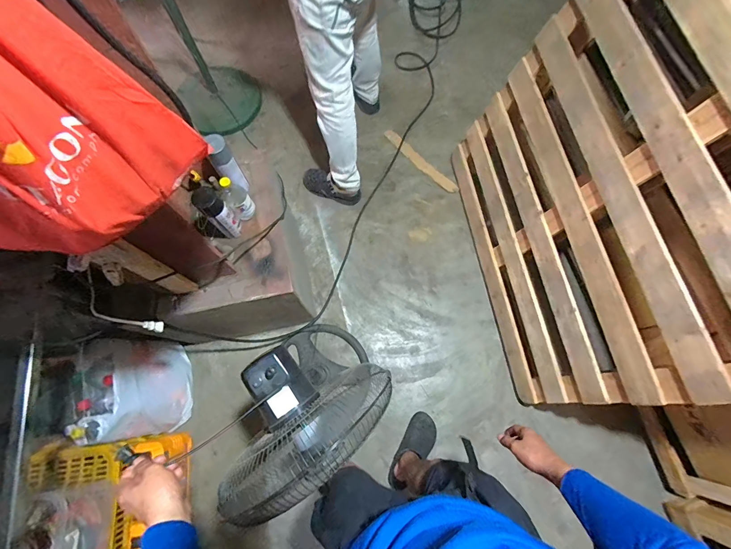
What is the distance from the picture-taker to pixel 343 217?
1.587 m

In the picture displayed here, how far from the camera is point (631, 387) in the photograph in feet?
3.013

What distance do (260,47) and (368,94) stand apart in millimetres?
793

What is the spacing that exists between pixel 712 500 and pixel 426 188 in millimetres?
1518

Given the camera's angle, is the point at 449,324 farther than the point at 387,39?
No

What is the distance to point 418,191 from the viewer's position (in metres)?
1.639

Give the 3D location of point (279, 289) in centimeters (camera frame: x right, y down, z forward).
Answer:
(-25.1, 4.5, 98.0)

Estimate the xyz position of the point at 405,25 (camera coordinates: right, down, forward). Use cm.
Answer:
(22.4, -138.2, 186.0)

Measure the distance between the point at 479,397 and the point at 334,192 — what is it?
1084 mm

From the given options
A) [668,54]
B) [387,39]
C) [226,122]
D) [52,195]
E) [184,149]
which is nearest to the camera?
[52,195]

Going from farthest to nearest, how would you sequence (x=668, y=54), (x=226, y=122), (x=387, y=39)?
(x=387, y=39), (x=226, y=122), (x=668, y=54)

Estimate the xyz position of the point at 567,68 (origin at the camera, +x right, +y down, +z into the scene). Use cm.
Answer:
(63.0, -64.2, 104.5)

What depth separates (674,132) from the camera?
2.540 feet

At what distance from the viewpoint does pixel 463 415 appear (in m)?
1.342

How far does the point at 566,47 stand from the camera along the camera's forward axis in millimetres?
1024

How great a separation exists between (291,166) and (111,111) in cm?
147.0

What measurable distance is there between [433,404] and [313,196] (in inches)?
42.06

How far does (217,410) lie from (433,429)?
34.87 inches

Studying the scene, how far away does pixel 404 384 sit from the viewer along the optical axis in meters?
1.372

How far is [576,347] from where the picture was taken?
108.6 centimetres

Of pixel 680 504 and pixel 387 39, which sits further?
pixel 387 39

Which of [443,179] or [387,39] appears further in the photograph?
[387,39]

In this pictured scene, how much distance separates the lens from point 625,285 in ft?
2.981
